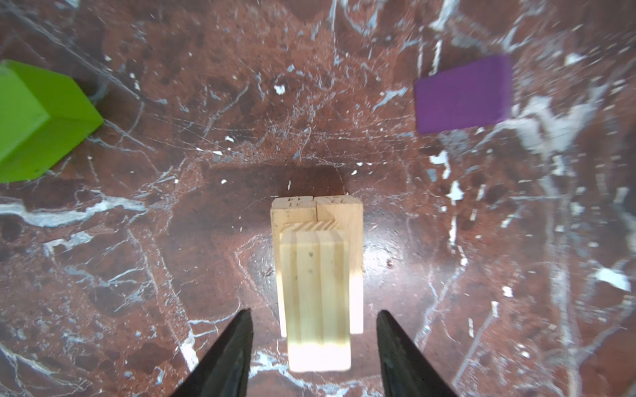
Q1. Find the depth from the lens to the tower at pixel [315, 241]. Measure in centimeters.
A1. 9.4 cm

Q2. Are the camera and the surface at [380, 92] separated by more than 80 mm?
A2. yes

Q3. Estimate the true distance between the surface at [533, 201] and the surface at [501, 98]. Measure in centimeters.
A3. 8.3 cm

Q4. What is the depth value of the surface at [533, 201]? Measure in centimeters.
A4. 14.7 cm

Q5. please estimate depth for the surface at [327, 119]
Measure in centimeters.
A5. 13.8 cm

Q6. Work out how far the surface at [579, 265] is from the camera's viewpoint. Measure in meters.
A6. 0.156 m

